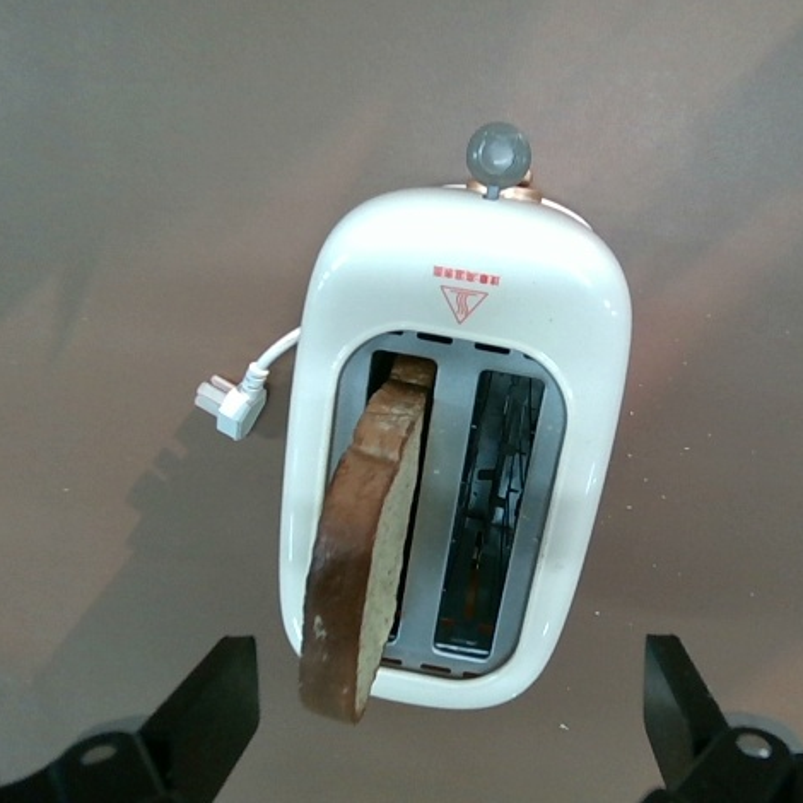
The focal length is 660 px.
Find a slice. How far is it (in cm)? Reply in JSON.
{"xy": [354, 580], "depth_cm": 19.7}
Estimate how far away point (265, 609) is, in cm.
47.7
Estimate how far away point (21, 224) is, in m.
0.407
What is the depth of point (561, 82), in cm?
36.8
